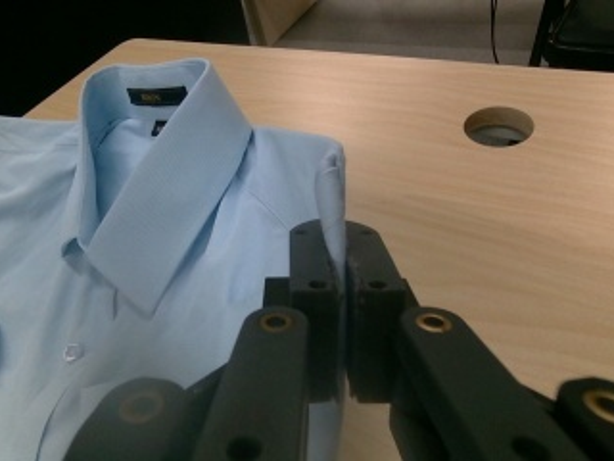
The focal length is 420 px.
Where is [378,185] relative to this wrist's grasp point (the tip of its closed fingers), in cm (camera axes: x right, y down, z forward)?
(4.8, -4.0, 20.0)

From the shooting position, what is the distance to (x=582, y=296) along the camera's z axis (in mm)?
228

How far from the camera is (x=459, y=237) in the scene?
26.9 cm

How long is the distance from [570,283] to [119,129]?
29.8 centimetres

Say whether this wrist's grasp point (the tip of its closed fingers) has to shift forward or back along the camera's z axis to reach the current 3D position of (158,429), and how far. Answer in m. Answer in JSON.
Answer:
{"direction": "back", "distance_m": 0.061}

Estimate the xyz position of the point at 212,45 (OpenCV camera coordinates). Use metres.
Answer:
(-0.123, -0.240, 0.535)

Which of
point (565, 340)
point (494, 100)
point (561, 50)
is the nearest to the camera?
point (565, 340)

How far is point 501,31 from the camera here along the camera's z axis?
1554mm

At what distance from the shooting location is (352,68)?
1.394 feet

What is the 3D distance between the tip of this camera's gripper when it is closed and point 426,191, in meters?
0.205

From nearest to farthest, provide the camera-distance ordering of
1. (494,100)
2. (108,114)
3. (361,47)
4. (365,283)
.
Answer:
(365,283)
(108,114)
(494,100)
(361,47)

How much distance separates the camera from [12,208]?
0.957ft

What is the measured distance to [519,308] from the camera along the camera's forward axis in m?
0.231

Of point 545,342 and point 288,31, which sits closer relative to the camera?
point 545,342

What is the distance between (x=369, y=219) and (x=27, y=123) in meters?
0.263

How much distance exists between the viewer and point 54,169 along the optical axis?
296 millimetres

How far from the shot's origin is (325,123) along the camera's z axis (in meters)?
0.375

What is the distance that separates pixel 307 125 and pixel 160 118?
14.0cm

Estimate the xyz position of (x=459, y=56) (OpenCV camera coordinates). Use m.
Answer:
(0.553, -0.630, 1.522)

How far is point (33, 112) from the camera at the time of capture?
531 millimetres

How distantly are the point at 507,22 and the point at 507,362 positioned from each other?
1.742 m

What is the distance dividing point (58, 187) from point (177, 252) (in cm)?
12.7

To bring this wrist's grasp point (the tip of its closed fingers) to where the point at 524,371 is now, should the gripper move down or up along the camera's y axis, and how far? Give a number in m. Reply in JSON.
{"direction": "down", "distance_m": 0.064}

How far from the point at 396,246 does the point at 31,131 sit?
0.278m

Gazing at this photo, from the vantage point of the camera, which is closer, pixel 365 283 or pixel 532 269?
pixel 365 283

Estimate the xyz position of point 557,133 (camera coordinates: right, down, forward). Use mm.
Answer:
(183, -71, 308)

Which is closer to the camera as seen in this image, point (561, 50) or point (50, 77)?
point (561, 50)
